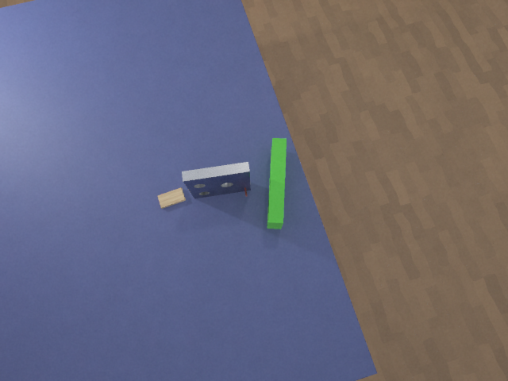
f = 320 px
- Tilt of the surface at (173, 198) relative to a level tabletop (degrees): 1
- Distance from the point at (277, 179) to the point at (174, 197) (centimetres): 25
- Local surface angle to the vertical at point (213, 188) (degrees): 0
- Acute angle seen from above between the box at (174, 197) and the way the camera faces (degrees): 71
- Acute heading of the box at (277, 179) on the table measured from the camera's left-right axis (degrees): 86
